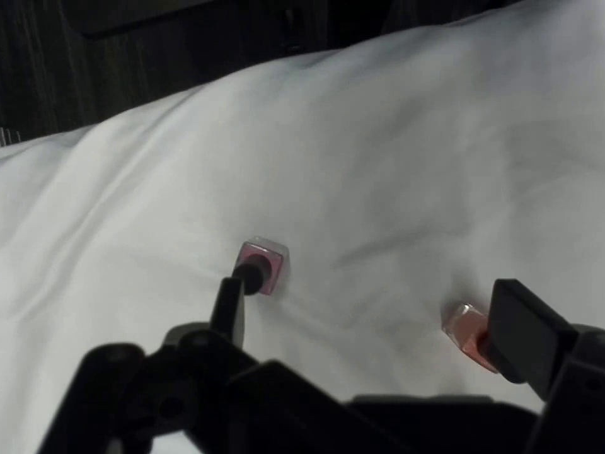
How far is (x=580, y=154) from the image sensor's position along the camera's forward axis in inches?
12.12

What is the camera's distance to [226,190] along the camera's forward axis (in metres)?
0.321

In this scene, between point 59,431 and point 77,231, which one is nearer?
point 59,431

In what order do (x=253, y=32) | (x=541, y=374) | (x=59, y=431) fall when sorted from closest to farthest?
(x=59, y=431) < (x=541, y=374) < (x=253, y=32)

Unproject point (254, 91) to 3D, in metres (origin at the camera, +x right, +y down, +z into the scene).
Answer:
(-0.033, -0.093, 0.318)

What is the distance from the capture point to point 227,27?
1200 millimetres

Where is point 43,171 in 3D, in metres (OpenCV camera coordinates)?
(-0.186, -0.040, 0.325)

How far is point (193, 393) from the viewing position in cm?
11.3

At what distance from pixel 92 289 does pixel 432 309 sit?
0.791ft

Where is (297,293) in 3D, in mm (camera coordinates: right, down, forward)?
(-4, 46, 322)

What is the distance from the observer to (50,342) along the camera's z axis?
0.331 m

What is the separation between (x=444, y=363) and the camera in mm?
320

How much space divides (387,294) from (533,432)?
24.2 centimetres

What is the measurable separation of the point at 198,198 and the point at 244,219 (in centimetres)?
3.6

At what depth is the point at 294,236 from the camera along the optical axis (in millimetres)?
321

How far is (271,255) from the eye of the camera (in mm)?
286

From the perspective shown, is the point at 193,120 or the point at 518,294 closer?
the point at 518,294

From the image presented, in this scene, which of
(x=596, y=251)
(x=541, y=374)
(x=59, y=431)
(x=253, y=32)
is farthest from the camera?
(x=253, y=32)

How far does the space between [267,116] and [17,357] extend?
25.4cm

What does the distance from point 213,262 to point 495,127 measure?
210 millimetres

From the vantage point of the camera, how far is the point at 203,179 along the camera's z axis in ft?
1.054

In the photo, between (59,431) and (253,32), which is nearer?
(59,431)

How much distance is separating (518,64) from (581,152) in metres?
0.070
